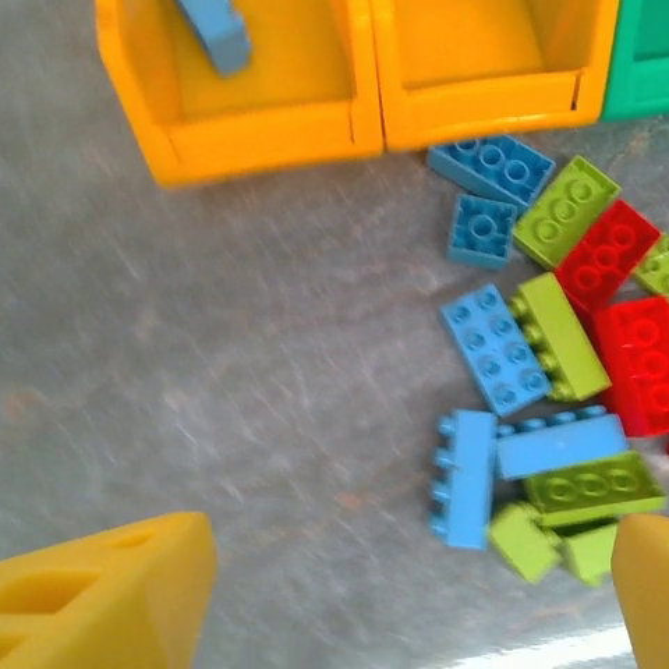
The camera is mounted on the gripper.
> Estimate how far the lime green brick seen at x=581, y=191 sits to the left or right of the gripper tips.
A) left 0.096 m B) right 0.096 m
B)
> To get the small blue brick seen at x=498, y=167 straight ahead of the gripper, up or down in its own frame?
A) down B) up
B)
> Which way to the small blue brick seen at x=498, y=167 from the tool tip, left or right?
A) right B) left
A)
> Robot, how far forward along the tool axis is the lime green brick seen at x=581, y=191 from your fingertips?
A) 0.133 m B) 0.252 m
B)
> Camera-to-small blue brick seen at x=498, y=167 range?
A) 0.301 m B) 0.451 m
A)
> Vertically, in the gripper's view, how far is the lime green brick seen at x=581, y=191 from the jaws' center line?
Up 0.010 m.
